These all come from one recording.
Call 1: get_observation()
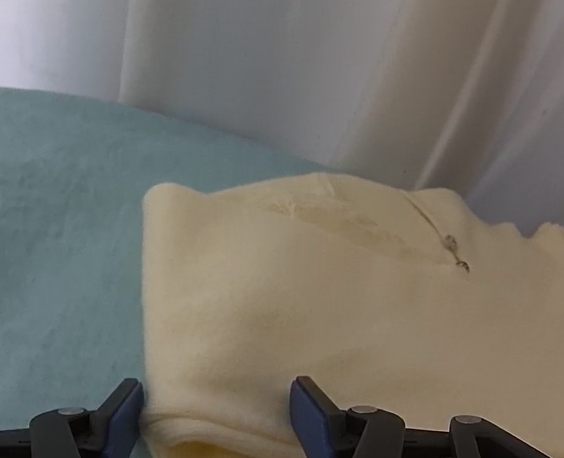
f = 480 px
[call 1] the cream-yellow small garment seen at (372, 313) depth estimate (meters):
0.21
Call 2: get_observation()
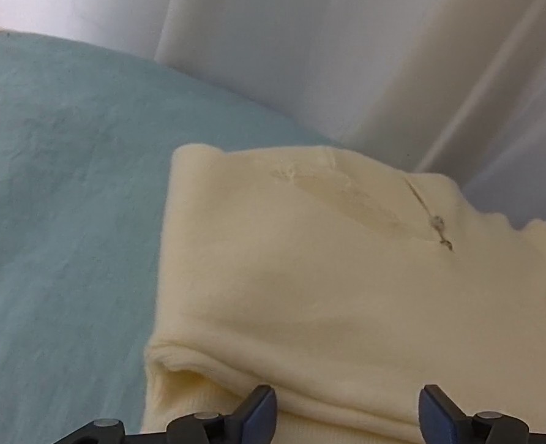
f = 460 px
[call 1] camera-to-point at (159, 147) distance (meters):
0.30
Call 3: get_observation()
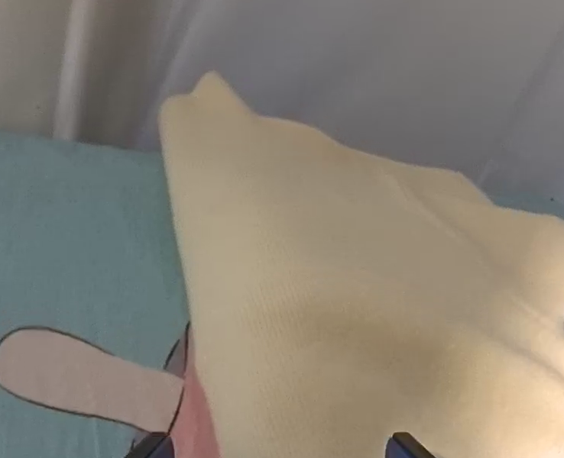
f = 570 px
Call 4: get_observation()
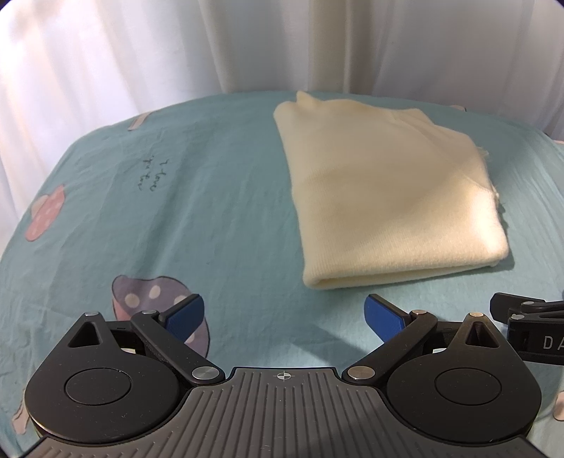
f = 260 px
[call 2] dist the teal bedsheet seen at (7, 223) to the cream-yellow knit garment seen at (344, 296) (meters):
0.16
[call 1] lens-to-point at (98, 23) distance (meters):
0.32
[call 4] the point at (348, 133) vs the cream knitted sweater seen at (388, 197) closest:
cream knitted sweater seen at (388, 197)
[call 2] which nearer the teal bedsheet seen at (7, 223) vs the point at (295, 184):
teal bedsheet seen at (7, 223)
